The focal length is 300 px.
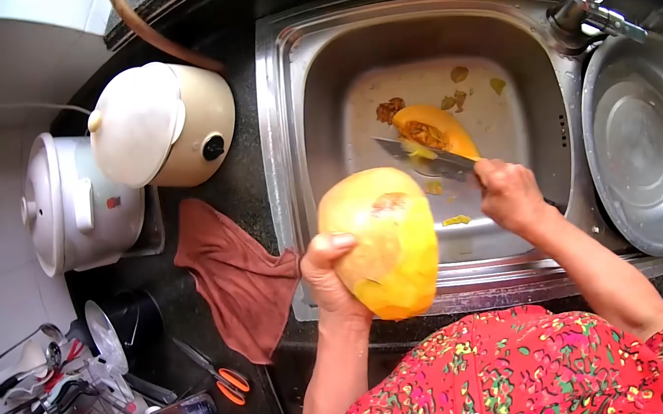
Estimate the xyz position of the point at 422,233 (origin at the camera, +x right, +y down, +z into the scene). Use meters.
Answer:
(0.073, 0.021, 0.235)

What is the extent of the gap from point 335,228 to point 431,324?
221mm

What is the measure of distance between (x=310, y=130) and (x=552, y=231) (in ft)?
1.116

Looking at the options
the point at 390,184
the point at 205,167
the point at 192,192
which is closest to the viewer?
the point at 390,184

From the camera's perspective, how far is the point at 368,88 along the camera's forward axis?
51.9cm

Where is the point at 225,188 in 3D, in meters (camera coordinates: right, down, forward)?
(-0.163, -0.029, 0.443)

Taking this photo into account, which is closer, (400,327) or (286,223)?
(400,327)

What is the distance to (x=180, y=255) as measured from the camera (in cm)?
45.9

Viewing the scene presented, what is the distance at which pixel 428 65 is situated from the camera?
1.580ft

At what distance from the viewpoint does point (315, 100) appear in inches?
17.10

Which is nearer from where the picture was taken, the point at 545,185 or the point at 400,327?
the point at 400,327

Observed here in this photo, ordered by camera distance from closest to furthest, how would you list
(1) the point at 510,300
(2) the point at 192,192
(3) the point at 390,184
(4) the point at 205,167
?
(3) the point at 390,184
(1) the point at 510,300
(4) the point at 205,167
(2) the point at 192,192

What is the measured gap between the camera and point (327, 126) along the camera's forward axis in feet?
1.639

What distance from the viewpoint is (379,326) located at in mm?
374

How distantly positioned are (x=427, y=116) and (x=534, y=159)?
202 millimetres

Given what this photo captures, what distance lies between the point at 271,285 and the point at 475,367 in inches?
12.14

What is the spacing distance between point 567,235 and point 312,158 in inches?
13.87

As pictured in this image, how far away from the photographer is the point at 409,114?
0.464 metres

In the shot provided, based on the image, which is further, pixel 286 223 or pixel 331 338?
pixel 286 223

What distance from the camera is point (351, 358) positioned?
0.887 ft

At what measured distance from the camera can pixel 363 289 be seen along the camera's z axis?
0.780 ft

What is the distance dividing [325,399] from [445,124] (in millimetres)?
437

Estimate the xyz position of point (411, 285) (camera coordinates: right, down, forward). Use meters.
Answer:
(0.065, 0.064, 0.235)
